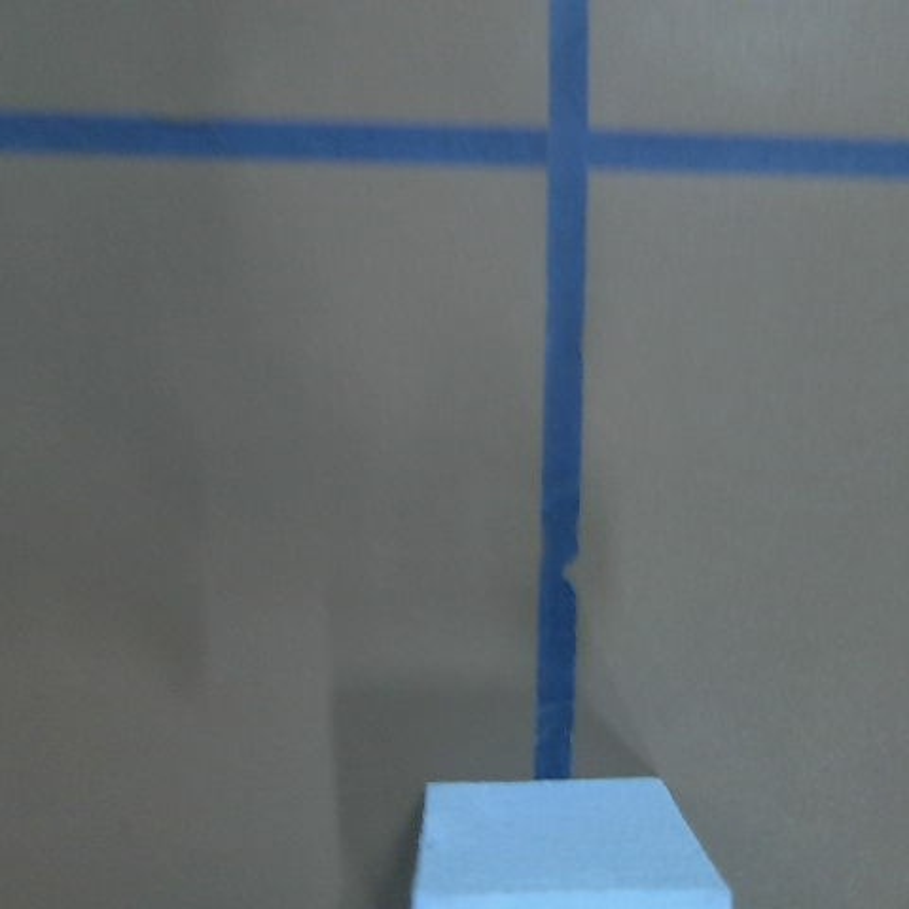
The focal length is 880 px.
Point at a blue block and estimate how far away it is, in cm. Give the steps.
Position in the image: (550, 843)
Opposite edges: (421, 843), (699, 843)
Apparent span = 699 - 421 = 278 px
Physical span ≈ 5.8 cm
Depth = focal length * physical span / apparent span = 880 * 5.8 / 278 = 18.4 cm
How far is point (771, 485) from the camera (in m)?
0.22
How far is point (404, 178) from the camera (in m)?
0.22
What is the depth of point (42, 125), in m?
0.21
